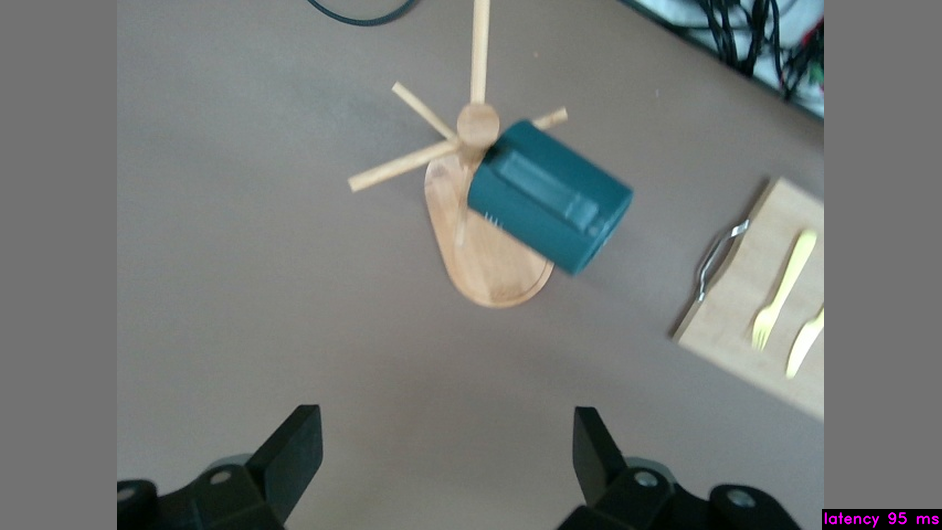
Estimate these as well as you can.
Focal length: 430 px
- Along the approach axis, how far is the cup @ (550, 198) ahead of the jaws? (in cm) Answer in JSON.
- {"result_cm": 11.1}
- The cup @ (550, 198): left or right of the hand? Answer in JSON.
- {"result": "right"}
